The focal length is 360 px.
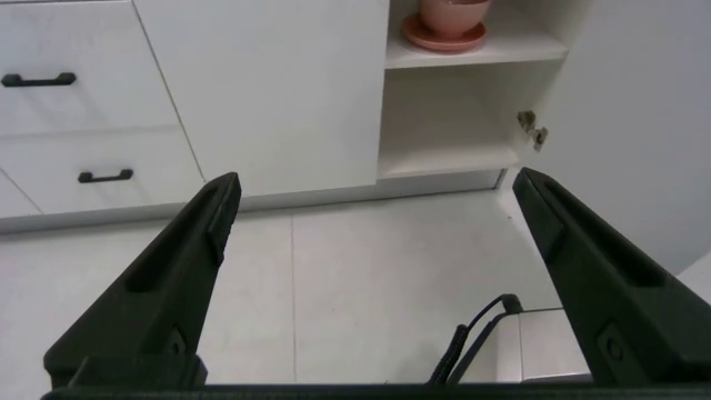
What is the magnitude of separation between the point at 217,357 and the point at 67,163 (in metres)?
0.483

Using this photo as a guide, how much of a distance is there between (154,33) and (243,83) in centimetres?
14.8

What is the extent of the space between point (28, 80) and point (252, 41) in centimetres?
36.1

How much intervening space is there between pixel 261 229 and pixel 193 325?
80.8cm

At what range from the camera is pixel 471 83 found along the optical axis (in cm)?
106.4

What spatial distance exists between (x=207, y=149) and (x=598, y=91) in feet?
2.461

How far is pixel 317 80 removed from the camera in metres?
0.642

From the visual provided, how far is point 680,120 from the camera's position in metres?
0.541

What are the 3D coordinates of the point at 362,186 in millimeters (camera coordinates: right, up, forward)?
(16, 52, 848)

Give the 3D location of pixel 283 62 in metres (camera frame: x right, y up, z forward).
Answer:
(-0.123, 0.247, 0.606)

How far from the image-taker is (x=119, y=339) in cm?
6.7

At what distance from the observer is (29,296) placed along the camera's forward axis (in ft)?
2.502

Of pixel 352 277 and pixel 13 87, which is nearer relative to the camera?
pixel 13 87

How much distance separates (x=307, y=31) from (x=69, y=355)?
0.599 m

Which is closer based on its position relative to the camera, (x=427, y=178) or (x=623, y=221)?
(x=623, y=221)

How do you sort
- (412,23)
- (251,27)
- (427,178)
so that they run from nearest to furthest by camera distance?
(251,27)
(412,23)
(427,178)

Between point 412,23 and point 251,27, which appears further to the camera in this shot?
point 412,23

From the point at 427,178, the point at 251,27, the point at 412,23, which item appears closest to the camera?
the point at 251,27

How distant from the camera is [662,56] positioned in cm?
54.5

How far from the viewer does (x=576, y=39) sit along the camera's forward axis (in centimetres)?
67.2

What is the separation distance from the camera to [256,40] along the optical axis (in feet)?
1.880

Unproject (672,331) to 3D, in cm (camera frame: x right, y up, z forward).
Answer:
(6.2, -2.4, 6.9)

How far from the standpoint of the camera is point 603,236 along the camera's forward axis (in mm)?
94
